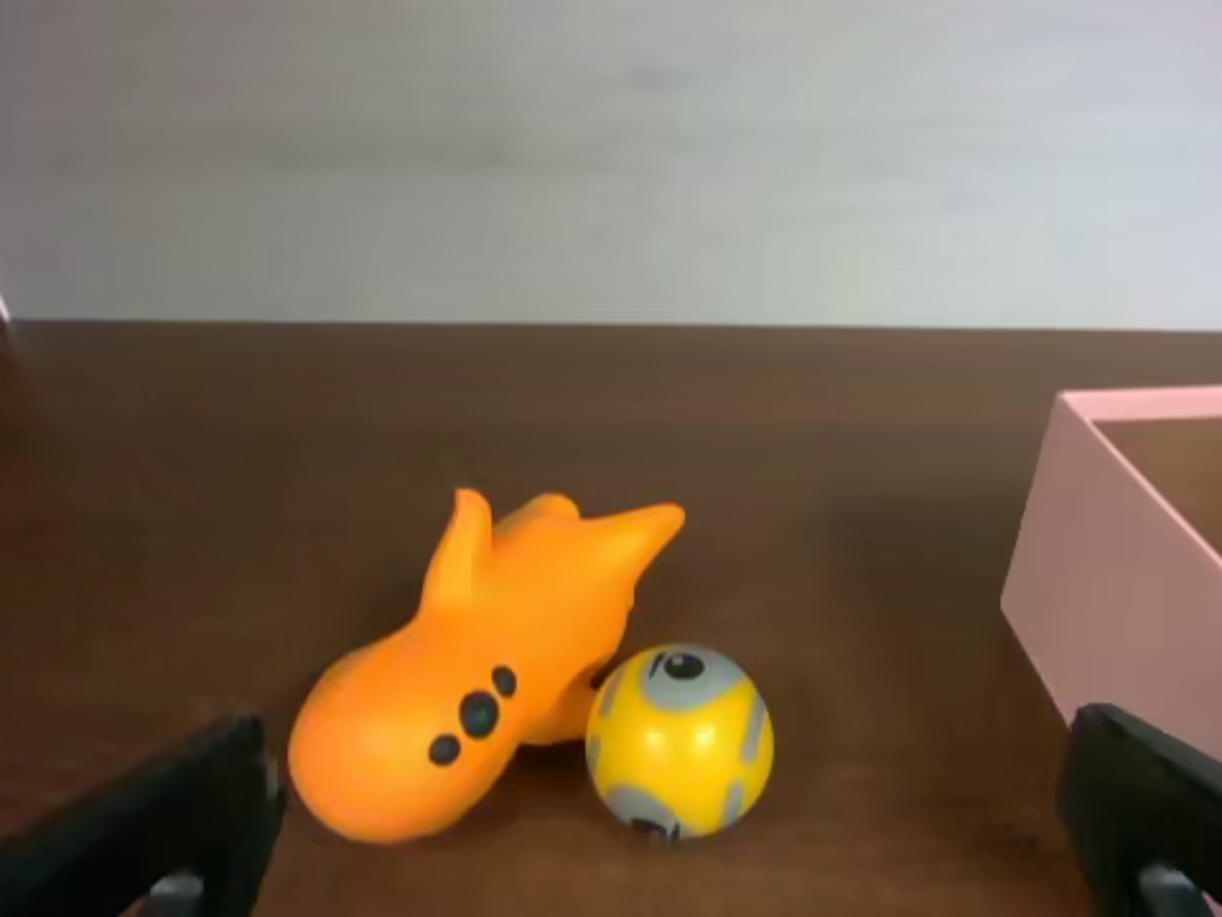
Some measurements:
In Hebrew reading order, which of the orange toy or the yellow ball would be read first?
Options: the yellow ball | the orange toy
the yellow ball
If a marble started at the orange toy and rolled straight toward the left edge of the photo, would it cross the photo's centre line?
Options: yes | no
no
